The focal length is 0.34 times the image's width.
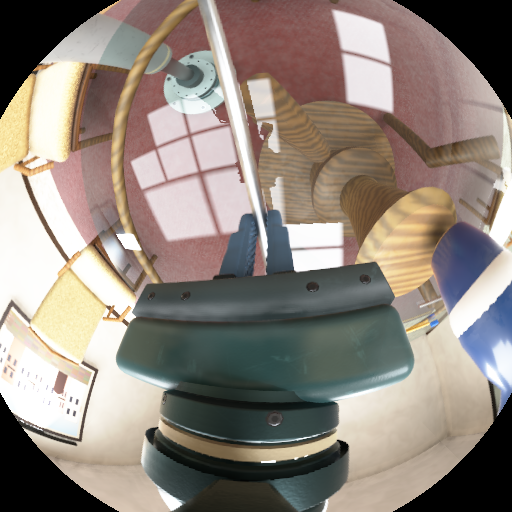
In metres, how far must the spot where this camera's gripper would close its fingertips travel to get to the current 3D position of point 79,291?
1.51

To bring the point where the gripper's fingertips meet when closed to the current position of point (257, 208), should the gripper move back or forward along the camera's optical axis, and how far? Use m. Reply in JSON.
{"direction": "back", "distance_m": 0.020}

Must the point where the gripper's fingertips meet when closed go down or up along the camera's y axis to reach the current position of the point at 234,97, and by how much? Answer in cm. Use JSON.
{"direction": "up", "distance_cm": 6.9}

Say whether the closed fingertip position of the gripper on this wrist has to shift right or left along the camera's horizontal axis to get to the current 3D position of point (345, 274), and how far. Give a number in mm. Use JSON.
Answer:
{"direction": "right", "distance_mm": 28}

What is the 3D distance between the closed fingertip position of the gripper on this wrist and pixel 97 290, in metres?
1.45

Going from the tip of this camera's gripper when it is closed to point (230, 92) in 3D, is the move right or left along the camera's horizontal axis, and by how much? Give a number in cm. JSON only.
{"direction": "left", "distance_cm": 2.1}

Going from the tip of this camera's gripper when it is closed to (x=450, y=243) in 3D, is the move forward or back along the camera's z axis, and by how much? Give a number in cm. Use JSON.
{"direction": "forward", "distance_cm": 2.4}

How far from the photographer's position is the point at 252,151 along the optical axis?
10.4 centimetres

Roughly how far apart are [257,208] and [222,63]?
0.11 metres

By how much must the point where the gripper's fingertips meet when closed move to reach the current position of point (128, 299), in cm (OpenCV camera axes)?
(-86.3, 32.3, 78.4)

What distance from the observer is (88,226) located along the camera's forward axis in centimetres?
111.6

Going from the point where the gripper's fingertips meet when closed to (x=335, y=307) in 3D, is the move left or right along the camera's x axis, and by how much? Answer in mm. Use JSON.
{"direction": "right", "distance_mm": 20}

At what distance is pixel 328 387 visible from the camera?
0.03 m

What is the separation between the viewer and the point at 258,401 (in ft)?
0.10

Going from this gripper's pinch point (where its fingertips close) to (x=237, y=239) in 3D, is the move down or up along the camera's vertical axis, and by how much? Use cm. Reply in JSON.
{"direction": "down", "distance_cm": 1.9}

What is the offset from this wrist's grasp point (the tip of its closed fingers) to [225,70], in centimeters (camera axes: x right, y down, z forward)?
(-2.4, -8.6, -8.6)

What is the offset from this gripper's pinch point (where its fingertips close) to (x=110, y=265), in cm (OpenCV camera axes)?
(-95.2, 9.2, 71.1)

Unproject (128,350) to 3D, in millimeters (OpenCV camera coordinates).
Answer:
(-50, 37, 48)
